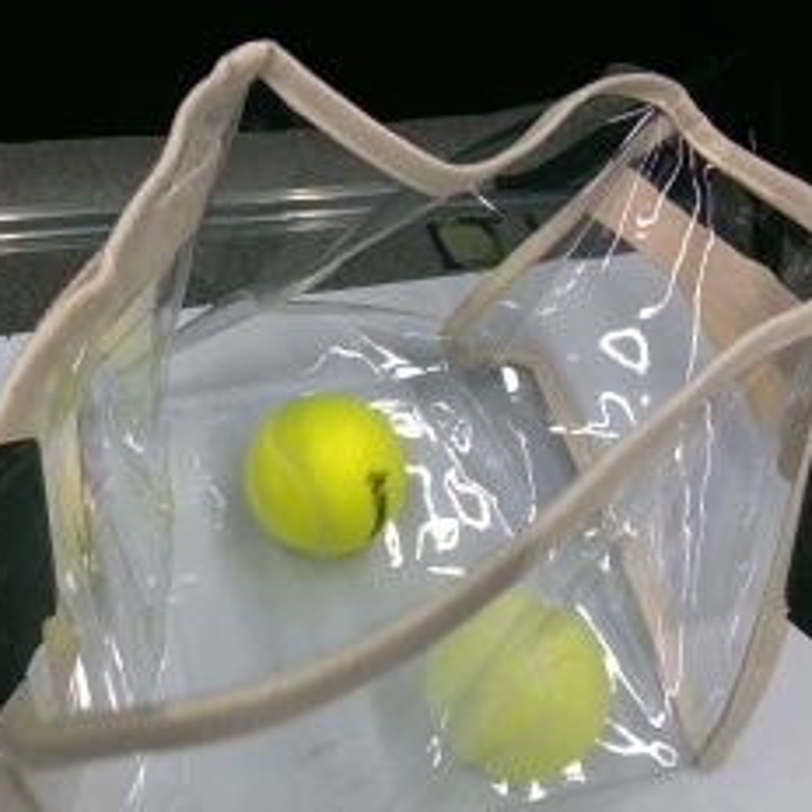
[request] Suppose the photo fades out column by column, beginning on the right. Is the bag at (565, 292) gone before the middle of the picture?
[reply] yes
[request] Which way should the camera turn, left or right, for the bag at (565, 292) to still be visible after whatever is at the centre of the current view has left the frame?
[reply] right
